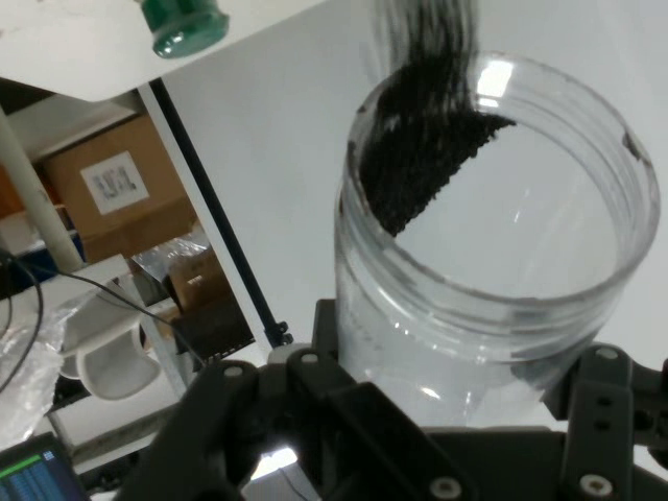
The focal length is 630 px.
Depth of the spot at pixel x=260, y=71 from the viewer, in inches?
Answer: about 36.7 inches
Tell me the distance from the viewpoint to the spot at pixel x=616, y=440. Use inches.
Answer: about 4.2 inches
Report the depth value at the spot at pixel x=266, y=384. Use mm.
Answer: about 141 millimetres
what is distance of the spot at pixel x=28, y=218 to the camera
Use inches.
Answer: about 42.8 inches
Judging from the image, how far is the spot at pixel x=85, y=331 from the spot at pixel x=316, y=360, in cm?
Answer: about 210.9 centimetres
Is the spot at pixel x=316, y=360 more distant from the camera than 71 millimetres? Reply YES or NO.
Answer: YES
